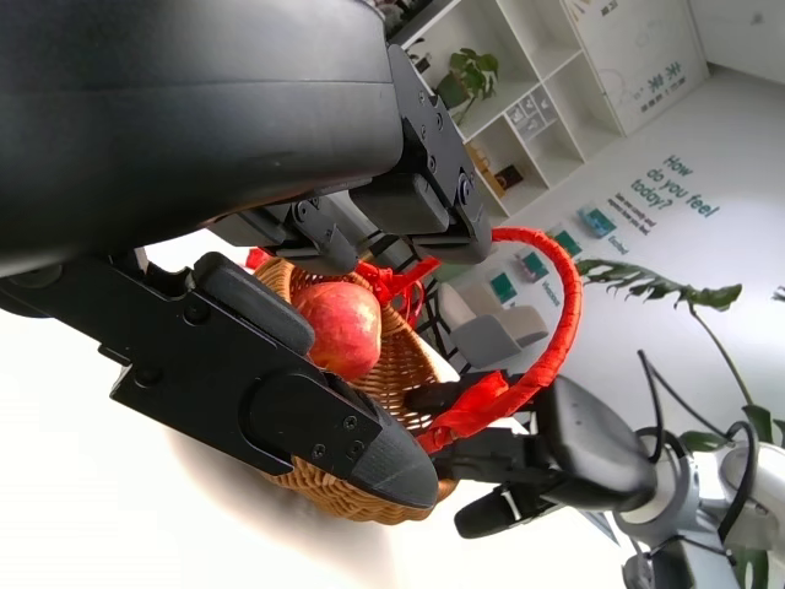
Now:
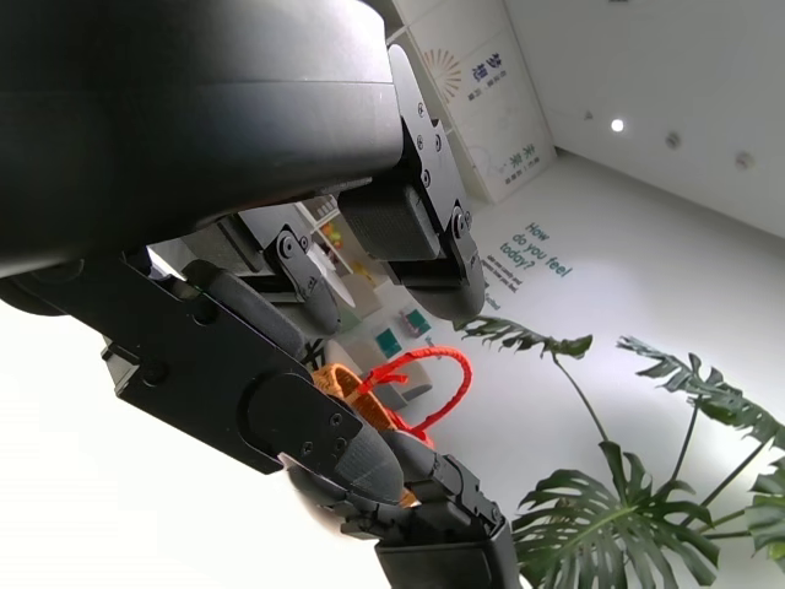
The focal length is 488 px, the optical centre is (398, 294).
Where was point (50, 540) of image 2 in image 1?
[151, 486]
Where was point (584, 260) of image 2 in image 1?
[733, 198]
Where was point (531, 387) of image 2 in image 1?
[661, 339]
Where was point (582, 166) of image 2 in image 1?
[741, 84]
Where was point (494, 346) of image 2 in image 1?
[620, 294]
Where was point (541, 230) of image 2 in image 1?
[683, 163]
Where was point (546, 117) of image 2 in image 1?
[698, 27]
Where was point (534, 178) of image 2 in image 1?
[678, 102]
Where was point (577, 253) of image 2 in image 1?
[724, 189]
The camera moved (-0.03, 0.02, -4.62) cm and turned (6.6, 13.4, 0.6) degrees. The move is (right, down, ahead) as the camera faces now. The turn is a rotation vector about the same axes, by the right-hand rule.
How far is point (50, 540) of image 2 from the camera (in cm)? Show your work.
Same point in image 1: (151, 486)
Lens distortion: small
With the camera's turn undone = (151, 486) rotated by (-6.6, -13.4, -0.6) degrees = (-35, 600)
Parallax in x = -35 - 50 = -85 px
Pixels from centre = -35 - 398 = -433 px
Depth = (focal length · move right - pixels from centre · move ahead) / parallax = (488 · (-0.03) - (-433) · (-4.62)) / (-85) = (-14.64 - 2000.46) / (-85) = -2015.1 / (-85) = 23.7 cm
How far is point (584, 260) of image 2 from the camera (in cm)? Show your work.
Same point in image 1: (733, 198)
Lens distortion: small
With the camera's turn undone = (733, 198) rotated by (-6.6, -13.4, -0.6) degrees = (582, 261)
Parallax in x = 582 - 584 = -2 px, too small to triangulate
Depth ≈ 334.9 cm
